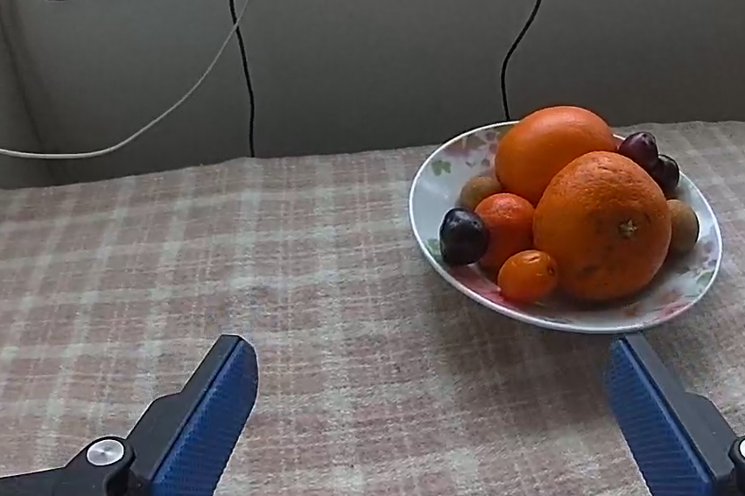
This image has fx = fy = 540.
If someone pokes the right side of the dark plum from the camera's perspective, does it slide closer or farther with respect to the large orange seen at (600, 227)? Return JSON. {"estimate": "farther"}
If you cut the photo vertically between the large orange seen at (600, 227) and the dark plum, would the dark plum be on the right-hand piece? Return JSON. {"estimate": "no"}
Placing a thin print of this photo face down on a lightbox and looking down through the paper, which side would the floral plate seen at (700, 269) appear on: left or right? Return JSON. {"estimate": "left"}
